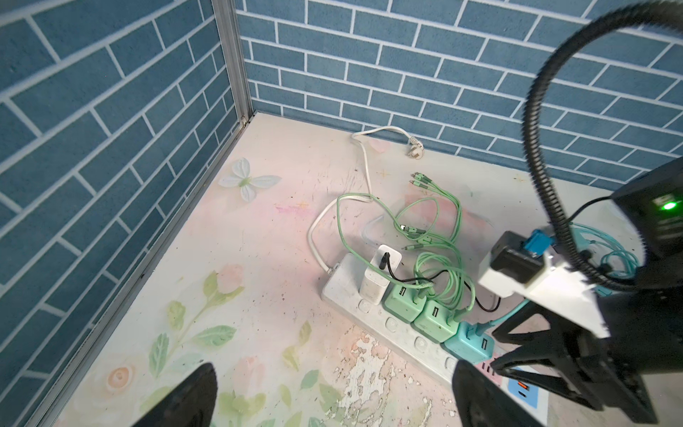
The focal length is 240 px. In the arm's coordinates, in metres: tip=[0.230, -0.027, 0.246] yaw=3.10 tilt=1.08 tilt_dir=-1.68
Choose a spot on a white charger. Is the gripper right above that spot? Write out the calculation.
White charger: at (373, 286)
Going straight down, the gripper lands at: (305, 399)
Gap right in the image ≈ 0.078 m
Gap up in the image ≈ 0.109 m
Image right, in the arm's axes = (cos(yaw), sin(yaw)) = (cos(3.10), sin(3.10)) = (-0.999, 0.042)
Image up, in the arm's axes = (-sin(yaw), cos(yaw)) = (-0.042, -0.999)
Move = gap right * image right + gap up * image up = 0.078 * (-0.999, 0.042) + 0.109 * (-0.042, -0.999) = (-0.083, -0.106) m
Goal = tip + move = (0.230, -0.027) + (-0.083, -0.106) = (0.147, -0.133) m
Length of the move = sqrt((-0.083)^2 + (-0.106)^2) = 0.135 m
Lined up (within 0.02 m)? 0.135 >= 0.02, so no
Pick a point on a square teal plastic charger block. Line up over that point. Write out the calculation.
Square teal plastic charger block: at (432, 323)
Going straight down, the gripper lands at: (305, 399)
Gap right in the image ≈ 0.147 m
Gap up in the image ≈ 0.068 m
Image right, in the arm's axes = (cos(yaw), sin(yaw)) = (cos(3.10), sin(3.10)) = (-0.999, 0.042)
Image up, in the arm's axes = (-sin(yaw), cos(yaw)) = (-0.042, -0.999)
Move = gap right * image right + gap up * image up = 0.147 * (-0.999, 0.042) + 0.068 * (-0.042, -0.999) = (-0.150, -0.062) m
Goal = tip + move = (0.230, -0.027) + (-0.150, -0.062) = (0.080, -0.089) m
Length of the move = sqrt((-0.150)^2 + (-0.062)^2) = 0.162 m
Already lined up (within 0.02 m)? 0.162 >= 0.02, so no
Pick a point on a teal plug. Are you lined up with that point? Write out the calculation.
Teal plug: at (468, 346)
Going straight down, the gripper lands at: (305, 399)
Gap right in the image ≈ 0.181 m
Gap up in the image ≈ 0.045 m
Image right, in the arm's axes = (cos(yaw), sin(yaw)) = (cos(3.10), sin(3.10)) = (-0.999, 0.042)
Image up, in the arm's axes = (-sin(yaw), cos(yaw)) = (-0.042, -0.999)
Move = gap right * image right + gap up * image up = 0.181 * (-0.999, 0.042) + 0.045 * (-0.042, -0.999) = (-0.183, -0.037) m
Goal = tip + move = (0.230, -0.027) + (-0.183, -0.037) = (0.047, -0.064) m
Length of the move = sqrt((-0.183)^2 + (-0.037)^2) = 0.187 m
Lined up (within 0.02 m)? 0.187 >= 0.02, so no
